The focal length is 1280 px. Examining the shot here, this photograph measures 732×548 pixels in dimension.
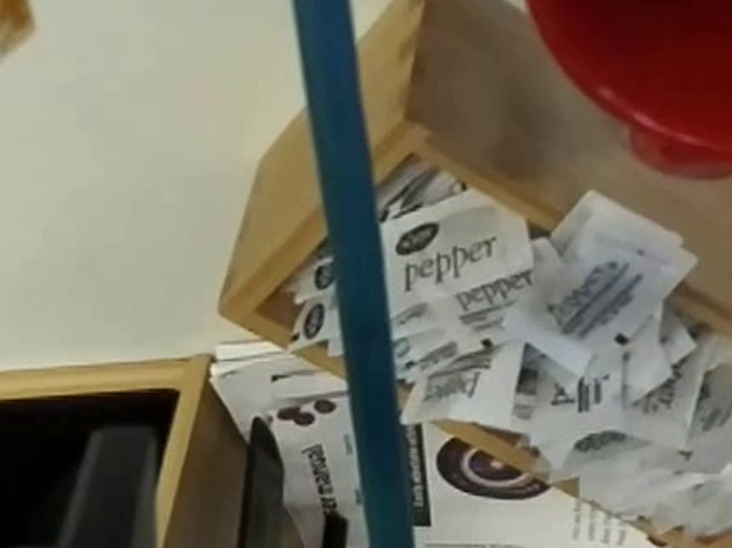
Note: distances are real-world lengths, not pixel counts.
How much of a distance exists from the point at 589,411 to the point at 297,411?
0.462 ft

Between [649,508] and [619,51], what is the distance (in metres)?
0.19

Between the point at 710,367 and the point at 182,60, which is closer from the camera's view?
the point at 710,367

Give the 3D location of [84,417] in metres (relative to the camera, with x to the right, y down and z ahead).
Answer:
(-0.107, 0.055, 0.478)

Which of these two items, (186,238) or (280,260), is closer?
(280,260)

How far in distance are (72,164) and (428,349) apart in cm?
13.5

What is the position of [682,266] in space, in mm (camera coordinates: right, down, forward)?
(72, -1, 303)

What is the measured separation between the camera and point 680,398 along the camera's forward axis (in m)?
0.34

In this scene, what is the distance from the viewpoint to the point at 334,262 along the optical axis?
21.0cm

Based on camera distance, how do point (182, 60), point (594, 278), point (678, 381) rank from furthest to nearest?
point (182, 60) → point (678, 381) → point (594, 278)

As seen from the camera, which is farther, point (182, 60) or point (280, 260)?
point (182, 60)

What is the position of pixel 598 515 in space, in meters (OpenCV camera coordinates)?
(0.087, 0.092, 0.490)

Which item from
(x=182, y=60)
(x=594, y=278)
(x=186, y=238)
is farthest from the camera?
(x=186, y=238)

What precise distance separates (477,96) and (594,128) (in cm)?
3.5

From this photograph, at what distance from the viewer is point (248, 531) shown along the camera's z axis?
1.467 feet

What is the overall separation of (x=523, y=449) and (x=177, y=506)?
0.396 feet

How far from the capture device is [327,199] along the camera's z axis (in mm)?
205

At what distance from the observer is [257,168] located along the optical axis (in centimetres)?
38.6

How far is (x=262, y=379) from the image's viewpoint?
0.45m

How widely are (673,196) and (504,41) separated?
0.187 feet

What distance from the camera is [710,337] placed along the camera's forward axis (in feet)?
1.07

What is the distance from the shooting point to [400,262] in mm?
322

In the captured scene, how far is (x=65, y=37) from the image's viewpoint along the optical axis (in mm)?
358
